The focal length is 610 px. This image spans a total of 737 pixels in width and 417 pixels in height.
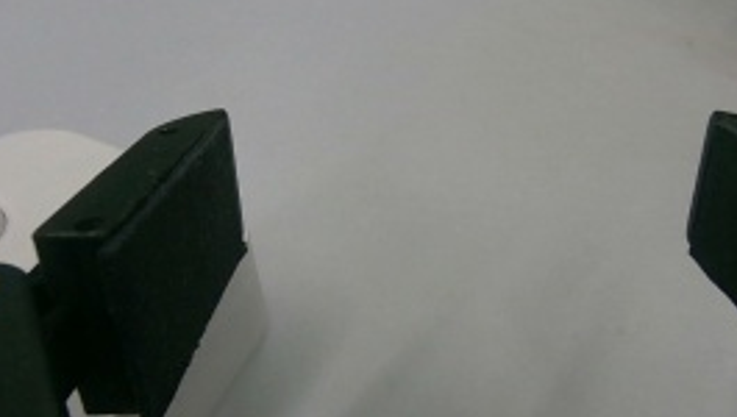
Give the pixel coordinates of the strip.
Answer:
[184, 376]

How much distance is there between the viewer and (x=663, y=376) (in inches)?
5.46

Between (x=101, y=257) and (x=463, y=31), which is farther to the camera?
(x=463, y=31)

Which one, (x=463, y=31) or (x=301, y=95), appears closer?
(x=301, y=95)

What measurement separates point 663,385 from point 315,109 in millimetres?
133

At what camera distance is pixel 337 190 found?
0.18 metres

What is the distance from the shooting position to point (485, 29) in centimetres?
24.5

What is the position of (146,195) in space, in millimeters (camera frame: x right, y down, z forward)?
(-27, -2, 78)

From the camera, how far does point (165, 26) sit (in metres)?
0.24

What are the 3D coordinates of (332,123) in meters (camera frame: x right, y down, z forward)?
(-0.011, -0.028, 0.200)

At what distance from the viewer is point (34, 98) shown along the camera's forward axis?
0.671ft

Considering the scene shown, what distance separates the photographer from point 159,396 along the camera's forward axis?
7.9 cm

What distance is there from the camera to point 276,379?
13.8cm

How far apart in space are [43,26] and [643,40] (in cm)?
24.0

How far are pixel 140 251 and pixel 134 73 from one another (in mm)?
160

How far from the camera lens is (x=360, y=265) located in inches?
6.30

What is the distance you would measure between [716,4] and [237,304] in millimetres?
267

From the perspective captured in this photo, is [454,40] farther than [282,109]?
Yes
